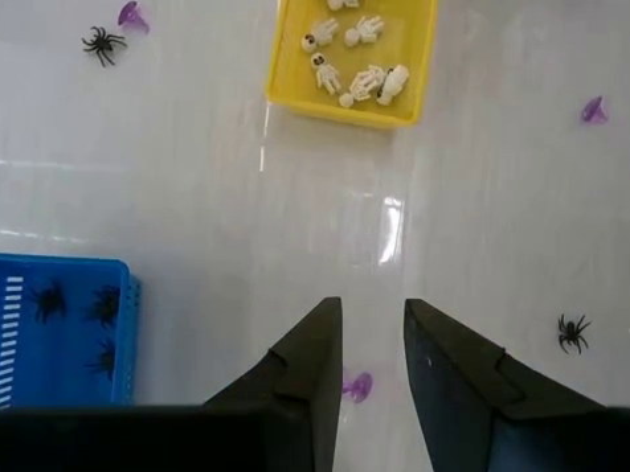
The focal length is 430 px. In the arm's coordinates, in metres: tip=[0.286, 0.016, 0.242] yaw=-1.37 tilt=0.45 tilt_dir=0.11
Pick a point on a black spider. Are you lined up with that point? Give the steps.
Black spider: at (101, 41)
Spot straight below the gripper: (337, 295)
Offset right in the picture ≈ -0.196 m
Offset up in the picture ≈ 0.210 m
Picture right, in the arm's axes = (cos(yaw), sin(yaw)) = (cos(-1.37), sin(-1.37)) = (0.199, -0.980)
Picture up, in the arm's axes = (-sin(yaw), cos(yaw)) = (0.980, 0.199)
Move = offset right × picture right + offset up × picture up = -0.196 × (0.199, -0.980) + 0.210 × (0.980, 0.199) = (0.167, 0.234) m
Target = tip + move = (0.286, 0.016) + (0.167, 0.234) = (0.453, 0.250) m
Length of the move = √(0.167² + 0.234²) = 0.287 m
Lined up (within 0.02 m)? 0.287 ≥ 0.02, so no
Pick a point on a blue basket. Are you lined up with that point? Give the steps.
Blue basket: at (31, 356)
Spot straight below the gripper: (337, 295)
Offset right in the picture ≈ -0.241 m
Offset up in the picture ≈ -0.046 m
Picture right, in the arm's axes = (cos(yaw), sin(yaw)) = (cos(-1.37), sin(-1.37)) = (0.199, -0.980)
Picture up, in the arm's axes = (-sin(yaw), cos(yaw)) = (0.980, 0.199)
Move = offset right × picture right + offset up × picture up = -0.241 × (0.199, -0.980) + (-0.046) × (0.980, 0.199) = (-0.093, 0.227) m
Target = tip + move = (0.286, 0.016) + (-0.093, 0.227) = (0.193, 0.243) m
Length of the move = √((-0.093)² + 0.227²) = 0.245 m
Lined up (within 0.02 m)? 0.245 ≥ 0.02, so no
